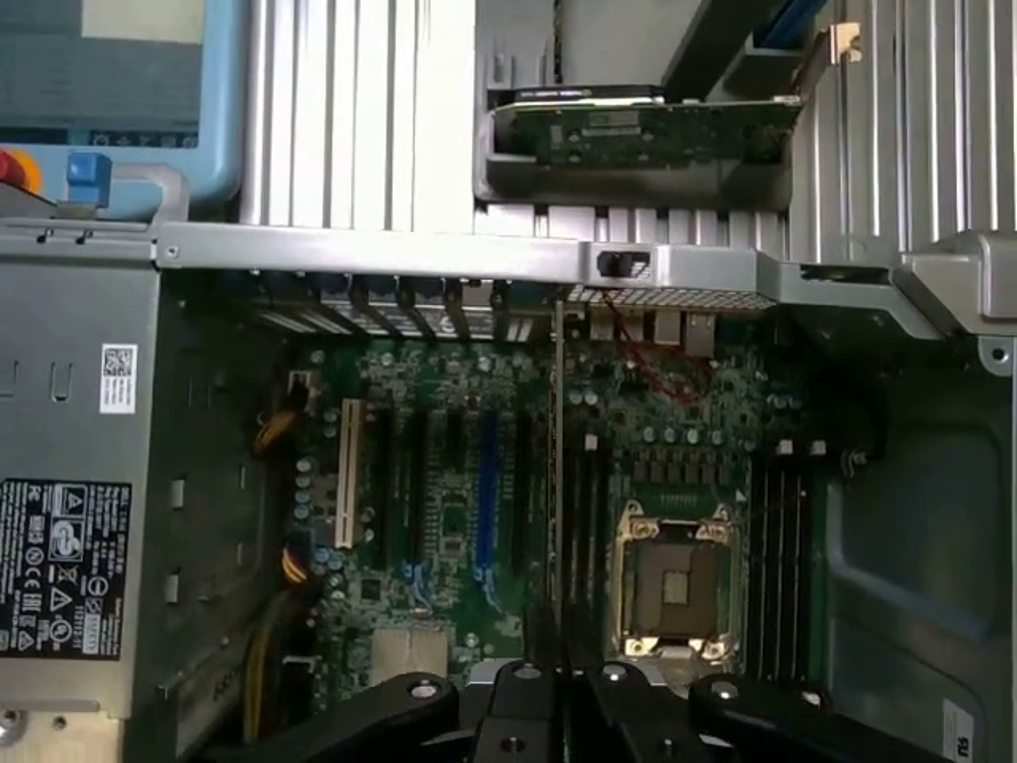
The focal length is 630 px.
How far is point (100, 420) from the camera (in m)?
0.228
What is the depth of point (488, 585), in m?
0.360
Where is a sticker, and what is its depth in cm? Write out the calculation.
Location: (65, 531)
Edge pixels: (65, 482), (65, 658)
Size in the image = 658 - 482 = 176 px
Physical size ≈ 6.4 cm
Distance from the camera = focal length * physical size / size in the image = 630 * 6.4 / 176 = 22.9 cm
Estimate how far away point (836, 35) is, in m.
0.273
